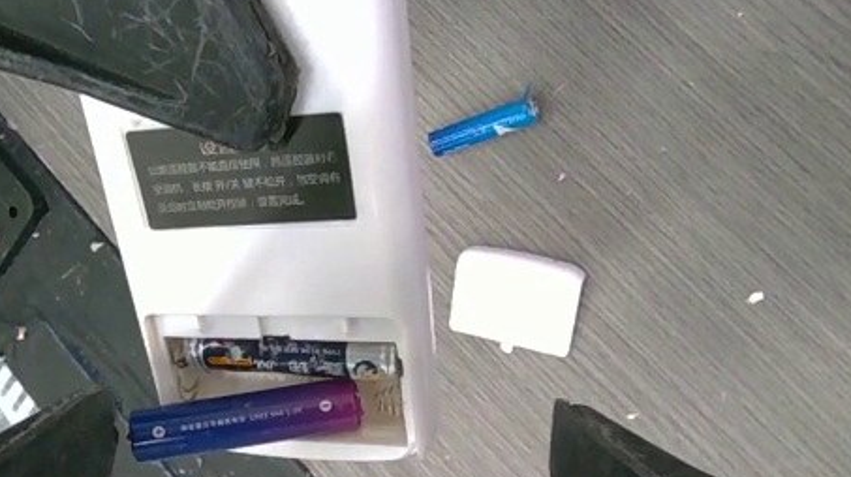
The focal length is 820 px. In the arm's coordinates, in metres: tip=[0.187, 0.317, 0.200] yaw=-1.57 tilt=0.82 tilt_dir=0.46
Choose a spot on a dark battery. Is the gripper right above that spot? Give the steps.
Dark battery: pixel (277, 353)
Going straight down, the gripper lands at: (327, 415)
Offset right in the image ≈ -0.008 m
Offset up in the image ≈ 0.012 m
Image right, in the arm's axes = (cos(yaw), sin(yaw)) = (cos(-1.57), sin(-1.57)) = (0.001, -1.000)
Image up, in the arm's axes = (-sin(yaw), cos(yaw)) = (1.000, 0.001)
Move = offset right * image right + offset up * image up = -0.008 * (0.001, -1.000) + 0.012 * (1.000, 0.001) = (0.012, 0.008) m
Goal = tip + move = (0.187, 0.317) + (0.012, 0.008) = (0.199, 0.325) m
Distance to move = sqrt(0.012^2 + 0.008^2) = 0.014 m
Lined up (within 0.02 m)? 0.014 < 0.02, so yes
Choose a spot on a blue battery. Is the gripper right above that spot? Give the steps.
Blue battery: pixel (513, 115)
Going straight down, the gripper lands at: (327, 415)
Offset right in the image ≈ -0.011 m, after correcting for the viewing angle (in raw pixels, the point is right of the landing spot)
Offset up in the image ≈ 0.068 m
Image right, in the arm's axes = (cos(yaw), sin(yaw)) = (cos(-1.57), sin(-1.57)) = (0.001, -1.000)
Image up, in the arm's axes = (-sin(yaw), cos(yaw)) = (1.000, 0.001)
Move = offset right * image right + offset up * image up = -0.011 * (0.001, -1.000) + 0.068 * (1.000, 0.001) = (0.068, 0.011) m
Goal = tip + move = (0.187, 0.317) + (0.068, 0.011) = (0.255, 0.328) m
Distance to move = sqrt(0.068^2 + 0.011^2) = 0.069 m
Lined up (within 0.02 m)? 0.069 >= 0.02, so no
